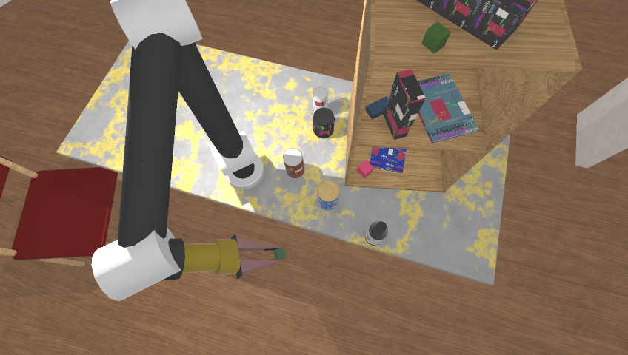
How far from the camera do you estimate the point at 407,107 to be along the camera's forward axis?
717 mm

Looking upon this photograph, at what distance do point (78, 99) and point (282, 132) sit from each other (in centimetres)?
193.8

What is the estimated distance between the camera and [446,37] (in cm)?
53.8

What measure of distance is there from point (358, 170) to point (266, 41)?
174.2cm

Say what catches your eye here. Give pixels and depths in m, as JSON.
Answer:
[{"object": "block", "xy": [435, 37], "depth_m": 0.532}, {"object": "box", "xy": [403, 103], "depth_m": 0.735}, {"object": "bottle", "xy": [376, 233], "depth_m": 0.963}, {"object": "book", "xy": [444, 109], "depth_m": 0.873}]

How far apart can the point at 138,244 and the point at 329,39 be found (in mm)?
2267

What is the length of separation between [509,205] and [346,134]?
1.34 meters

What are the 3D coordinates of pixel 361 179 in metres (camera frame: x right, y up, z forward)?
(0.170, -0.007, 1.160)

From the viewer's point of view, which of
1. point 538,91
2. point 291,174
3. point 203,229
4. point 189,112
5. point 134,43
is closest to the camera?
point 134,43

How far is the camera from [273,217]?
1.13 m

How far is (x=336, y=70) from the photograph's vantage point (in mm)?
2368

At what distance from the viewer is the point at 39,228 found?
59.70 inches

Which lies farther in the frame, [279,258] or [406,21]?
[279,258]

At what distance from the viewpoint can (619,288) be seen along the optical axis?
5.893 feet

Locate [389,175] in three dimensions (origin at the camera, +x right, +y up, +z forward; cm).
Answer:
(26.9, 0.7, 116.3)

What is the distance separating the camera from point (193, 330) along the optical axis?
1.77m

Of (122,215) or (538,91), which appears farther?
(538,91)

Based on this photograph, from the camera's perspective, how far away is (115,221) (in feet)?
6.55
